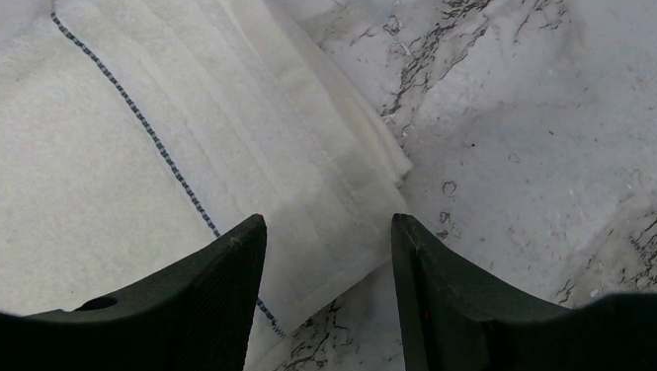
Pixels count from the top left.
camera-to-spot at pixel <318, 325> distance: 17.5 cm.
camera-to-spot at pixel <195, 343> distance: 8.0 cm.
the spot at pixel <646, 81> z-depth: 16.4 cm.
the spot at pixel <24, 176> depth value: 18.3 cm.
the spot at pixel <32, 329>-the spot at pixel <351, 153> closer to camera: The spot at pixel <32, 329>.
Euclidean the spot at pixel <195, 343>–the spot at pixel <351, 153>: 9.7 cm.
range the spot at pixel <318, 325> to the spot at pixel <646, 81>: 16.5 cm.
